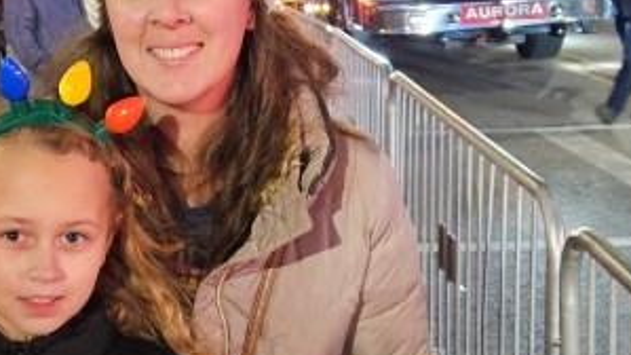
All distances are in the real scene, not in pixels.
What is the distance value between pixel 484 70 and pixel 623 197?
22.4ft

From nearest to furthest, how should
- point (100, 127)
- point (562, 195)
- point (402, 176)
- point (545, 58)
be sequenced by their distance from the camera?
point (100, 127), point (402, 176), point (562, 195), point (545, 58)

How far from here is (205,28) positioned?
87.8 inches

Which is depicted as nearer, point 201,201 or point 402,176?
point 201,201

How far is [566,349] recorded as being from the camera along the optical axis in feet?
9.65

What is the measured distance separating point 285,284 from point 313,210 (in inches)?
5.3

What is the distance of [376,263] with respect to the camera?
2.20 metres

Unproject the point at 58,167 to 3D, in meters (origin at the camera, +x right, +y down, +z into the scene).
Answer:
(-0.40, -0.01, 1.91)

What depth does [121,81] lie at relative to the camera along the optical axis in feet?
7.92

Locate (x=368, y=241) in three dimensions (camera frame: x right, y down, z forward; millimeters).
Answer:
(92, 113, 2188)

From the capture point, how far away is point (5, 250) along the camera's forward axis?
6.27ft

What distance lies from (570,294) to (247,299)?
110 centimetres

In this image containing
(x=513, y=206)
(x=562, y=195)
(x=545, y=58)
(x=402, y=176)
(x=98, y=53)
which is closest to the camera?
(x=98, y=53)

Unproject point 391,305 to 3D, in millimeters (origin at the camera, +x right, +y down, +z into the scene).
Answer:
(135, 228, 2233)

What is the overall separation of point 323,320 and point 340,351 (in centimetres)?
10

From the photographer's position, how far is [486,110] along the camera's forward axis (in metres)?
12.1

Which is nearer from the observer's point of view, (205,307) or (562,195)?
(205,307)

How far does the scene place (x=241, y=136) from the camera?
7.52ft

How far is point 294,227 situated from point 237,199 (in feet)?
0.58

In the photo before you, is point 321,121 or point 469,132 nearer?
point 321,121

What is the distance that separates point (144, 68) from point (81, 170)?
37 centimetres

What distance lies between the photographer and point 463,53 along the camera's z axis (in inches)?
670

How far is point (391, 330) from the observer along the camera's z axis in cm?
224
